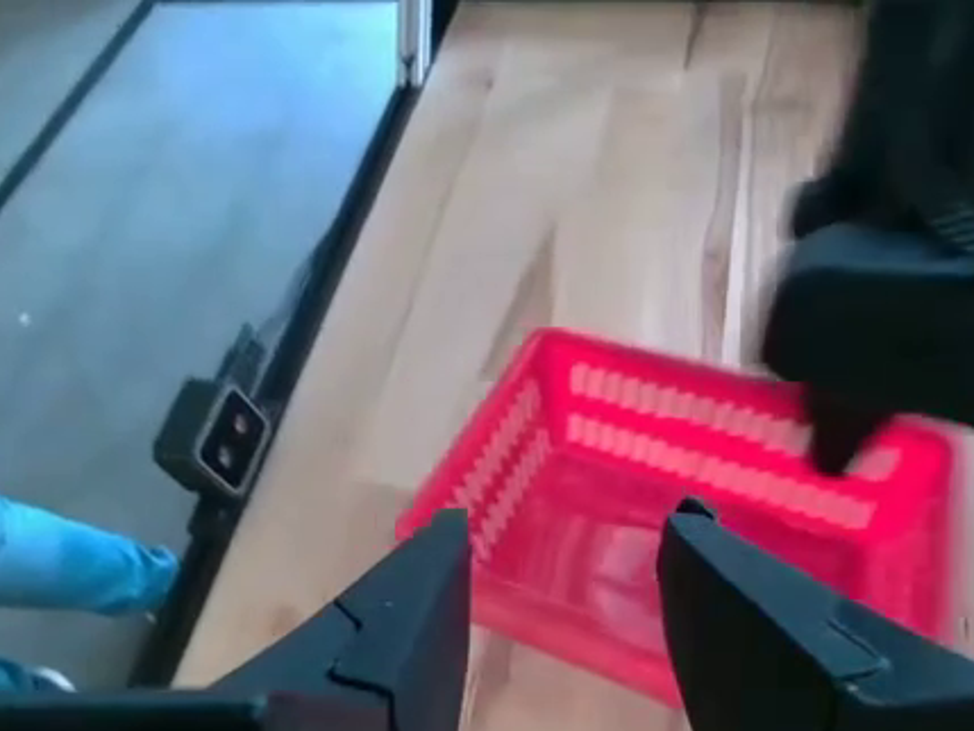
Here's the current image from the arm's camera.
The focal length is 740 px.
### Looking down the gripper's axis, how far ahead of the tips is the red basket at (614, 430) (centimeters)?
23.0 centimeters

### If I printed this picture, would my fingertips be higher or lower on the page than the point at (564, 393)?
lower

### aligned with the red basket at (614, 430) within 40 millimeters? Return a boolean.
false

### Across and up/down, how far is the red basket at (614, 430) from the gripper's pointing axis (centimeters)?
right 4.5 centimeters; down 7.5 centimeters

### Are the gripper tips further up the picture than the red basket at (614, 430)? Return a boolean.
false

